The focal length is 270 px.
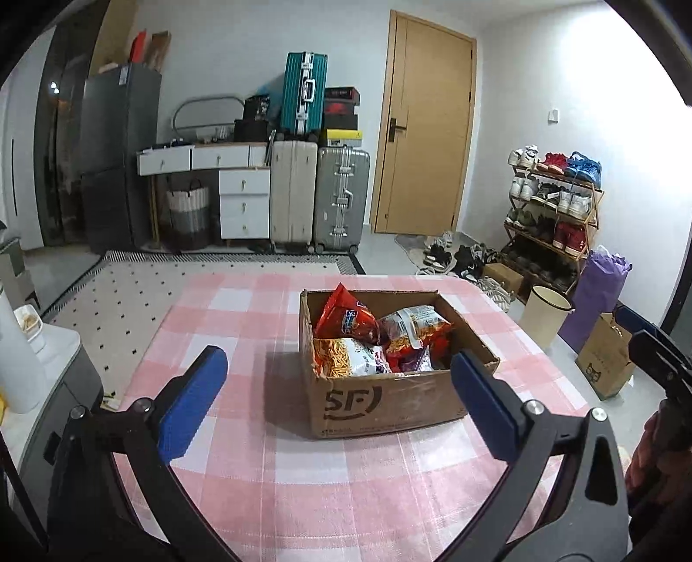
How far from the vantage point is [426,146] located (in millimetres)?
2245

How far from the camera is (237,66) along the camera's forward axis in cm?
148.0

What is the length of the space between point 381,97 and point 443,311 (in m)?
2.256

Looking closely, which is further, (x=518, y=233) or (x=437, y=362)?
(x=518, y=233)

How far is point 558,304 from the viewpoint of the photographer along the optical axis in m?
1.066

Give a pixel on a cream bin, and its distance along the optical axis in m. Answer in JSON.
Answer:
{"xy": [543, 315], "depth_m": 1.001}

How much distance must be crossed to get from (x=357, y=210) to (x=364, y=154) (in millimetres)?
400

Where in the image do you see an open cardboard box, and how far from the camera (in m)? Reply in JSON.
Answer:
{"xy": [389, 403], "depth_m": 0.262}

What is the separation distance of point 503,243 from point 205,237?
2.436 m

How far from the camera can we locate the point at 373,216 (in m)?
2.445

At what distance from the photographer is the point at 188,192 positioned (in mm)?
1531

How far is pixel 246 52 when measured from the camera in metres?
1.436

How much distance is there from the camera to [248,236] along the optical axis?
1758 millimetres

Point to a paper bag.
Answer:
(602, 359)

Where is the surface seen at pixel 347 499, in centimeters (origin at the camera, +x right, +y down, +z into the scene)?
(0.3, 23.7, 22.3)

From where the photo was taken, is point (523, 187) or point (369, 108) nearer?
point (523, 187)

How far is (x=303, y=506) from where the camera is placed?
0.210 meters

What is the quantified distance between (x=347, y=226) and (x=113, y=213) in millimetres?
1717

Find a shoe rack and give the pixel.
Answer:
[554,215]

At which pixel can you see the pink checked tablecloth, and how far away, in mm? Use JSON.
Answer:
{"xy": [241, 328], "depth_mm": 470}

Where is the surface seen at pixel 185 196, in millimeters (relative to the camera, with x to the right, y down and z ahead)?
(-1069, -563, 1520)

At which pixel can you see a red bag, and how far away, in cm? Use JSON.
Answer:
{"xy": [346, 318], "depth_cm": 32.1}

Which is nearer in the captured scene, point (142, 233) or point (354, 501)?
point (354, 501)
